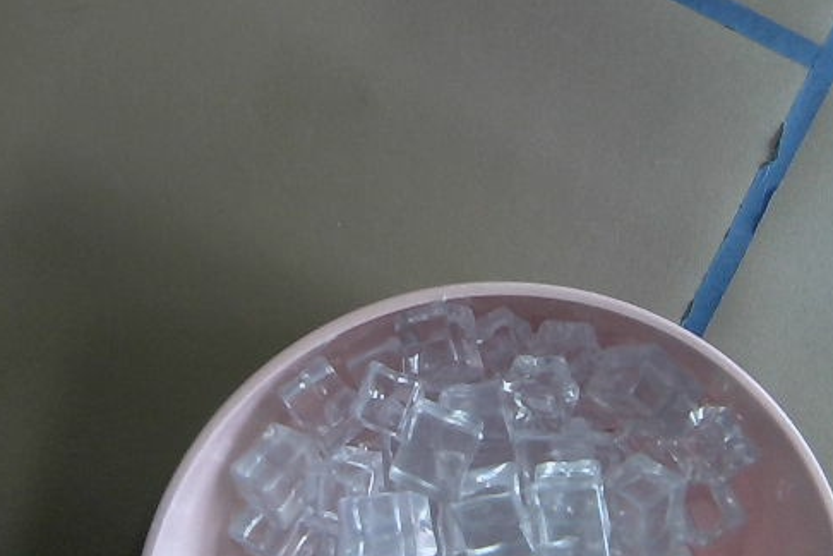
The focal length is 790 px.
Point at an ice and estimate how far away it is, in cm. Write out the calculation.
Location: (386, 531)
Endpoints: (340, 528), (432, 528)
Size in pixels = 432 − 340 = 92 px
True size ≈ 3.0 cm
Depth = focal length × true size / size in pixels = 790 × 3.0 / 92 = 25.8 cm
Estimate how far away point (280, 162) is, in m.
0.310
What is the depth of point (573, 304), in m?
0.218
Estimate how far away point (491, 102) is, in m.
0.310
